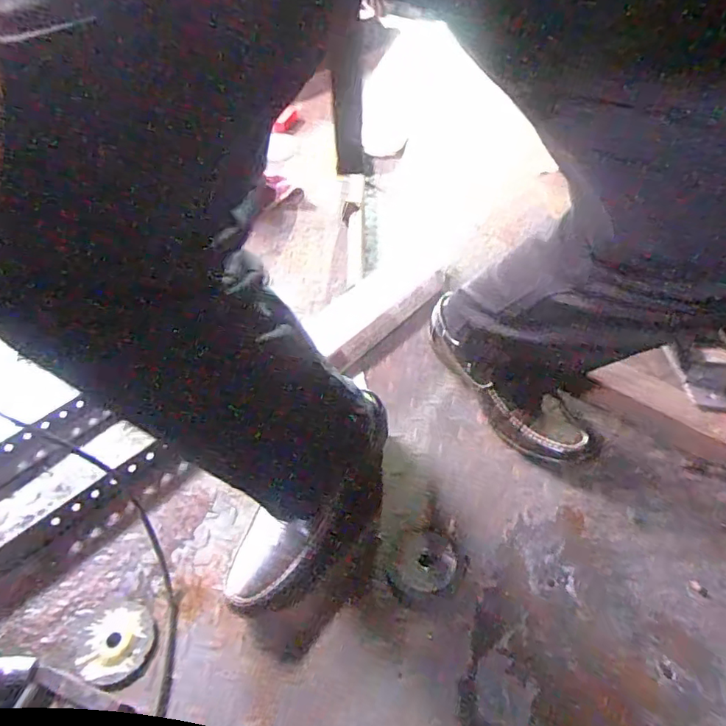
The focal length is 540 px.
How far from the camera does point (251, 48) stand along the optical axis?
1.249 feet

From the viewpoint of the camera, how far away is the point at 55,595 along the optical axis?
2.056 ft

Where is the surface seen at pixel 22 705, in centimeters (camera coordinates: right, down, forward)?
(-33.4, 33.6, 53.1)

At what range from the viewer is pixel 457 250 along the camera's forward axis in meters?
1.280

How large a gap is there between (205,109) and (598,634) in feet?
1.979

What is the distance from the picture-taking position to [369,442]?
645mm

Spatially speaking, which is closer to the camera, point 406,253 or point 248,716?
point 248,716

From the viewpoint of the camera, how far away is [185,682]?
556 millimetres

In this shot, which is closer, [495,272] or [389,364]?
[495,272]

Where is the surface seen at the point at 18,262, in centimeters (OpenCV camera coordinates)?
(-19.4, -5.7, 30.4)

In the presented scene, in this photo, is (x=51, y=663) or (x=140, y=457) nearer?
(x=51, y=663)

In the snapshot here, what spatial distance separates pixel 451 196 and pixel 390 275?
0.811 feet

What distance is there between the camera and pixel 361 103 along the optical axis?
3.979 ft

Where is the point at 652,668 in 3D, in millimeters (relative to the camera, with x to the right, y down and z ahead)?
(286, 301, 533)

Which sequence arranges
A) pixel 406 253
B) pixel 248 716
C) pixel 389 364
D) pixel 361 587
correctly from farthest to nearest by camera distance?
pixel 406 253
pixel 389 364
pixel 361 587
pixel 248 716

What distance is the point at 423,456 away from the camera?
0.725m

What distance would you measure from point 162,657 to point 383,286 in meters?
0.873

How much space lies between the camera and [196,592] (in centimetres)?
62.2

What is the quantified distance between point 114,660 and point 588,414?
64.7 centimetres

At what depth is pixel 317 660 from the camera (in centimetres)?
56.3

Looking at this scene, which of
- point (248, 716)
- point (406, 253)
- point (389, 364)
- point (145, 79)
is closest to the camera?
point (145, 79)

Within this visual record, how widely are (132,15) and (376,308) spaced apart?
93.6cm

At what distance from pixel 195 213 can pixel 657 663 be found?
59.6 cm
